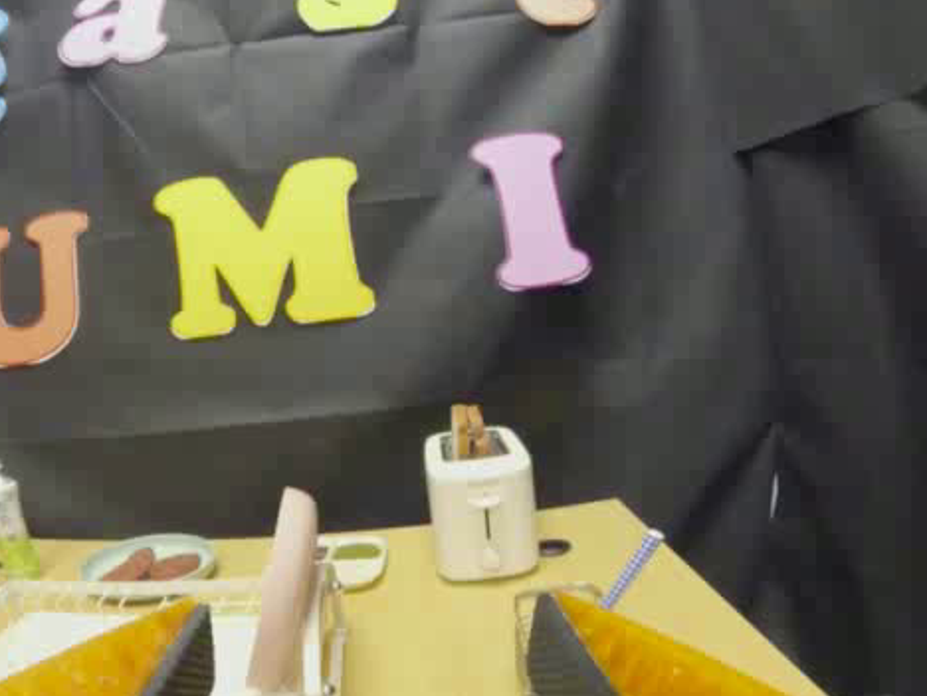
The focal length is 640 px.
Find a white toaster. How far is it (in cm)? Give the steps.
Pixel: (480, 512)
Opposite edges: (430, 510), (532, 496)
Apparent size = √((532 − 430)² + (510 − 496)²) = 103 px
True size ≈ 11.9 cm
Distance from the camera = focal length × true size / apparent size = 640 × 11.9 / 103 = 73.9 cm
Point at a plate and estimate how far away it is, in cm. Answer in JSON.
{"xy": [284, 587], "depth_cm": 43.9}
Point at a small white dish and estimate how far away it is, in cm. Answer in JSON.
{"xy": [355, 558], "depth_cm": 82.0}
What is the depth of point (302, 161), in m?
1.039
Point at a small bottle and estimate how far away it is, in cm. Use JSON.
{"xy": [4, 516], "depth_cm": 76.0}
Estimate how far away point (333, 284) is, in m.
1.047
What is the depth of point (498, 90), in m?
1.036
